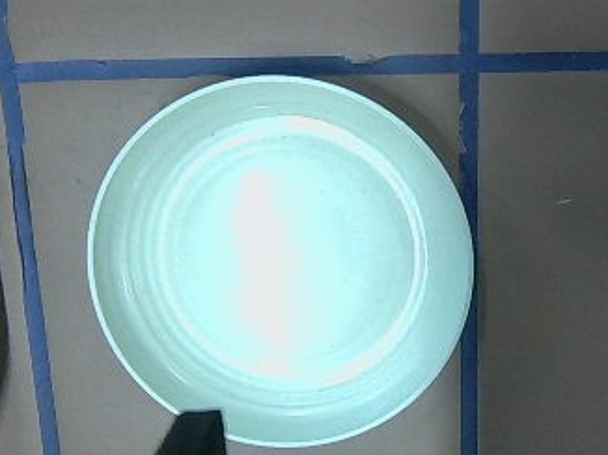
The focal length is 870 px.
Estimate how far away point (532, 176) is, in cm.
46.2
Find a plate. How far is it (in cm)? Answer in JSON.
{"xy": [282, 261], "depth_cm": 46.7}
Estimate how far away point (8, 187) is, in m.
0.46
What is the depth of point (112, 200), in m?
0.45
